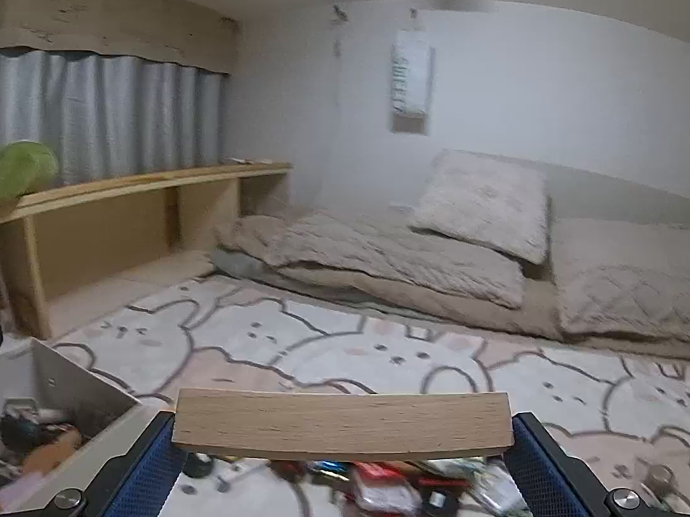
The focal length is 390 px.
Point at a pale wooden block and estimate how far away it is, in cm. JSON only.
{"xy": [278, 425], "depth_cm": 10.2}
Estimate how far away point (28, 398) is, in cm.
40.8
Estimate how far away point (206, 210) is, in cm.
119.2
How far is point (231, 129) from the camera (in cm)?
144.8
